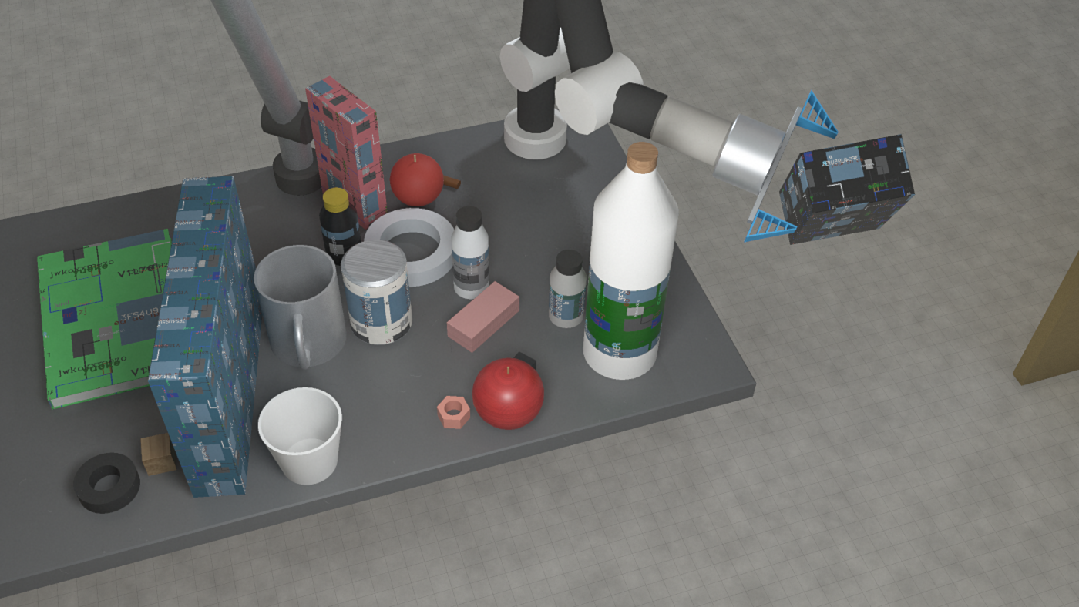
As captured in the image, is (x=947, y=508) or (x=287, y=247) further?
(x=947, y=508)

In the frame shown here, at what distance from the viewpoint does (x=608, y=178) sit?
155.7 cm

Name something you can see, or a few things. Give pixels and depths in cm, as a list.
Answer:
- bottle (630,267): 118.6 cm
- cup (302,432): 125.3 cm

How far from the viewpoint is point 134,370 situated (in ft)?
4.267

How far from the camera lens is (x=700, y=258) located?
2404mm

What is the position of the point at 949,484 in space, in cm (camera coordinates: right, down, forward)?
(73.4, 32.5, 204.5)

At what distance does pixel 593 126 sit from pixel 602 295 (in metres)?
0.182

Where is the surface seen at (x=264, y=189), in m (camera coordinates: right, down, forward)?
(-0.368, -0.152, 1.528)

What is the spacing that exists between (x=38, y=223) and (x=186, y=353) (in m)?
0.529

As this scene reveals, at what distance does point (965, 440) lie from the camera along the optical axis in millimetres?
2110

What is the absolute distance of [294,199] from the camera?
1.518 metres

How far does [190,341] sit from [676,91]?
1.893 metres

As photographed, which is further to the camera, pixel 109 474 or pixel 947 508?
pixel 947 508

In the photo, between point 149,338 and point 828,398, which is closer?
point 149,338

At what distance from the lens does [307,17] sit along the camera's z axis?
2.945 m

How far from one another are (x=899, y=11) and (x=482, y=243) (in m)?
2.077

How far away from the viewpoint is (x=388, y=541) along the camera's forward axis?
1.948 metres

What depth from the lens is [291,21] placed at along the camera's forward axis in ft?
9.614
